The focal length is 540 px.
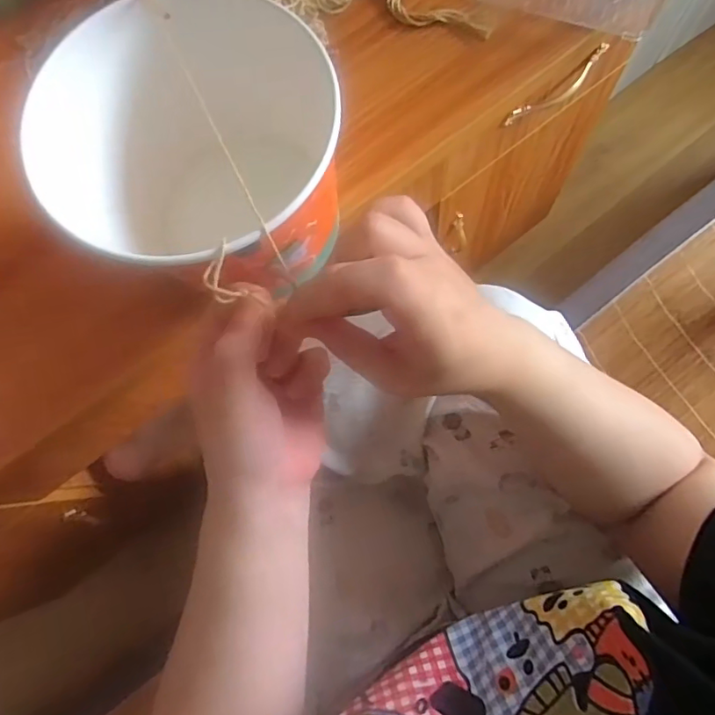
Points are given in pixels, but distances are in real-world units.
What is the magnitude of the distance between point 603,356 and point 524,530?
34.7cm

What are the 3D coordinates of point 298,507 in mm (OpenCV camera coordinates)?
(-34, 88, 341)

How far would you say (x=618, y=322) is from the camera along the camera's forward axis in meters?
0.700

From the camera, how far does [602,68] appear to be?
0.568 m

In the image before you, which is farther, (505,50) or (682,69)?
(682,69)

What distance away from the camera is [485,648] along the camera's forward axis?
1.185 feet

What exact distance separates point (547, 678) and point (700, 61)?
1.268m

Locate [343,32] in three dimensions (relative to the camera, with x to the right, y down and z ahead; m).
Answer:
(-0.010, -0.269, 0.429)

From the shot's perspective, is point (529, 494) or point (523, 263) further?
point (523, 263)

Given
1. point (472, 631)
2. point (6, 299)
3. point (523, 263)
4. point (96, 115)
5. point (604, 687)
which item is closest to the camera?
point (604, 687)

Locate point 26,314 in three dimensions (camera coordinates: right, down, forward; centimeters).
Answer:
(-23.8, -3.4, 41.5)

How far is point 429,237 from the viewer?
0.284 m

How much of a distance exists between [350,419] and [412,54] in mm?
316

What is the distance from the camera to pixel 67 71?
29.8 cm

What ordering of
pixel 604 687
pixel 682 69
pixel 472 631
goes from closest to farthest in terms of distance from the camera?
pixel 604 687
pixel 472 631
pixel 682 69

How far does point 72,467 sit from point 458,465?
0.368 metres

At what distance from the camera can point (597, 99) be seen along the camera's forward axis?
0.635 meters

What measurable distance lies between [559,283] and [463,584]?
3.364 feet

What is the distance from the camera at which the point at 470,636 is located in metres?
0.377

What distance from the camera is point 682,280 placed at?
0.691 meters

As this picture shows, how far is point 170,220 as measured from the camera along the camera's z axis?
1.360ft

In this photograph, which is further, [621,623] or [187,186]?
[187,186]

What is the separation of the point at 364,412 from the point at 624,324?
1.358ft
